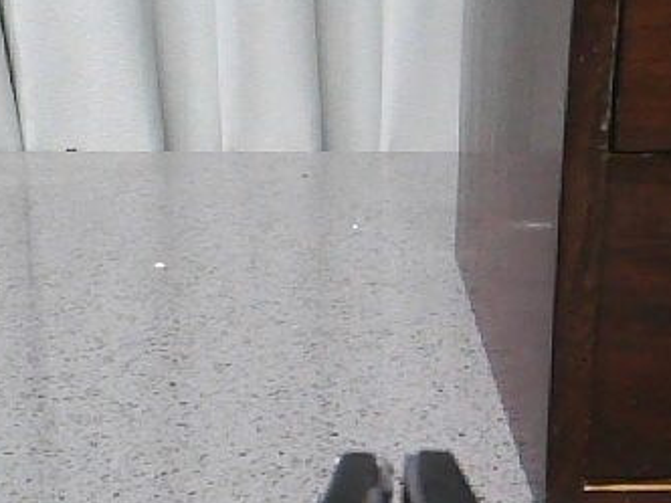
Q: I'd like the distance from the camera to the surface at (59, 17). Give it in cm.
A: 76.7 cm
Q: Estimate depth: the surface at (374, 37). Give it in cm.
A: 77.7 cm
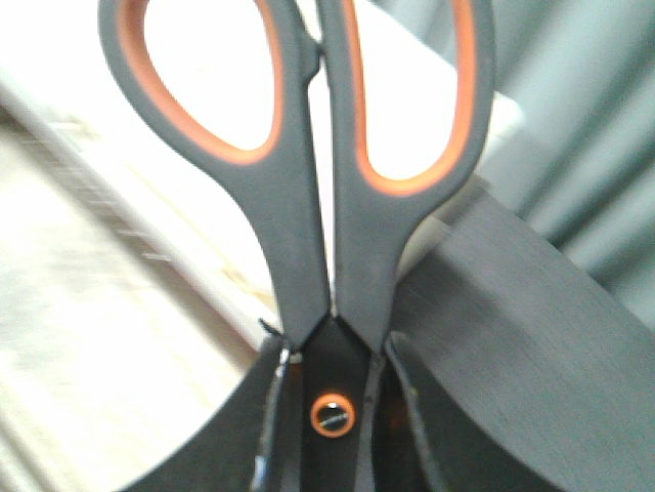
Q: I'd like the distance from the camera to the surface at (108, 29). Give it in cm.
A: 9.2 cm
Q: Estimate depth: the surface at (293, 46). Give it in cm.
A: 9.4 cm
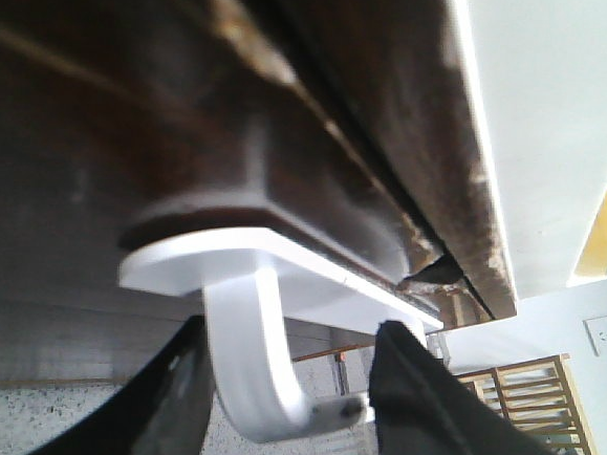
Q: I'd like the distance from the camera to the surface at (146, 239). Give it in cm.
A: 8.3 cm
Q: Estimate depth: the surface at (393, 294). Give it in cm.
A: 16.8 cm
